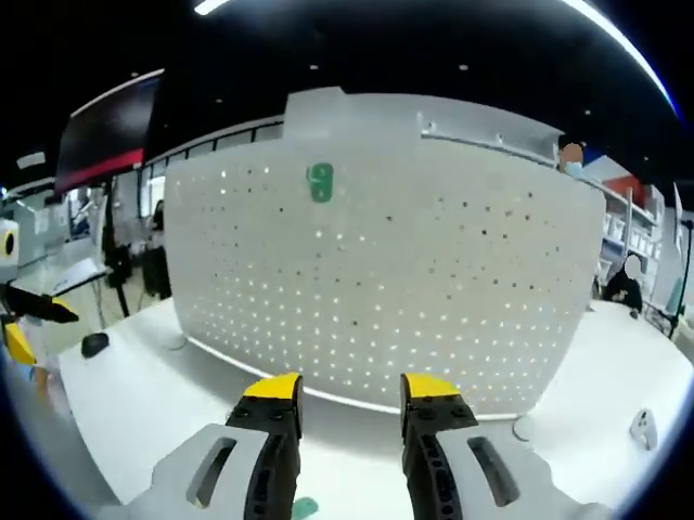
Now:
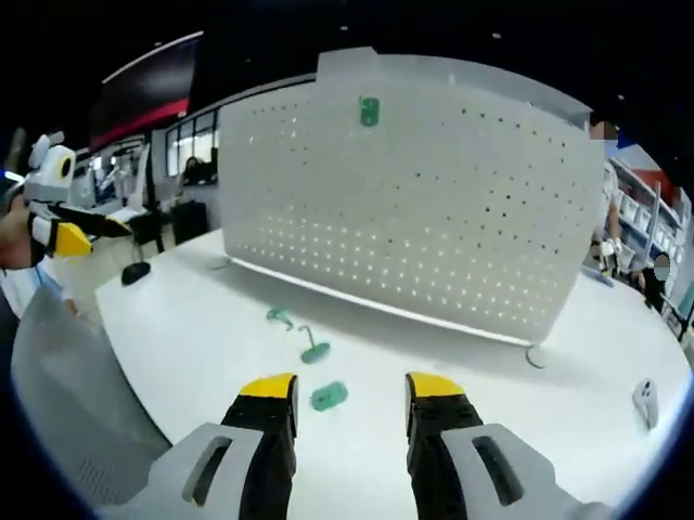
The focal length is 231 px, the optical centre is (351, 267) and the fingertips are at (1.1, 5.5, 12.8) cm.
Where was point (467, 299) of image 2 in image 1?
[451, 377]
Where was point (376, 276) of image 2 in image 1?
[341, 361]
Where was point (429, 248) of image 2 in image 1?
[403, 329]
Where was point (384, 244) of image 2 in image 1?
[348, 326]
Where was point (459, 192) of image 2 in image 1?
[433, 262]
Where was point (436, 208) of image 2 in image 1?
[408, 285]
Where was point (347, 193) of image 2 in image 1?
[301, 273]
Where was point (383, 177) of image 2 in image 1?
[343, 251]
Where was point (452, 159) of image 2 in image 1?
[426, 225]
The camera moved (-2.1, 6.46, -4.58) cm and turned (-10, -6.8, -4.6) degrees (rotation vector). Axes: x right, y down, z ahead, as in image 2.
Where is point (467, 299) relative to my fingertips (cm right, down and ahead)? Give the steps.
In image 1: (451, 377)
Lens distortion: too large to triangulate
Depth ≈ 32.6 cm
Right of the camera ≈ 18.3 cm
Down from the camera ≈ 5.0 cm
From the fingertips = (right, down, depth) - fingertips = (18.3, 5.0, 32.6) - (1.1, 5.5, 12.8) = (17.2, -0.5, 19.8) cm
Between the fingers? no
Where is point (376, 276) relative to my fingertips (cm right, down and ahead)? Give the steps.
In image 1: (341, 361)
Lens distortion: too large to triangulate
Depth ≈ 37.4 cm
Right of the camera ≈ 4.2 cm
Down from the camera ≈ 1.4 cm
From the fingertips = (right, down, depth) - fingertips = (4.2, 1.4, 37.4) - (1.1, 5.5, 12.8) = (3.1, -4.1, 24.6) cm
Between the fingers? no
